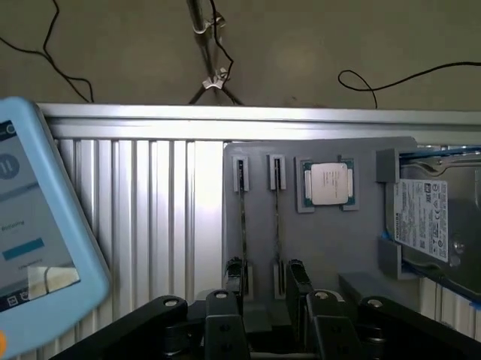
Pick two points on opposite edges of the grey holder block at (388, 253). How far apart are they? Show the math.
True size ≈ 4.7 cm
Edge pixels: (379, 237), (402, 279)
Size in pixels = √((402 − 379)² + (279 − 237)²) = 48 px
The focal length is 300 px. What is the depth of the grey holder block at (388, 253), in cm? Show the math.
Distance = focal length × true size / size in pixels = 300 × 4.7 / 48 = 29.4 cm
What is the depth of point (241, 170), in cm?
28.9
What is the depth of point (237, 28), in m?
1.156
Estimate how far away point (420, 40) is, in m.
1.180
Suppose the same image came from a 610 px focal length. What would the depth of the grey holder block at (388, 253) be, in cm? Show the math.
Distance = focal length × true size / size in pixels = 610 × 4.7 / 48 = 59.7 cm
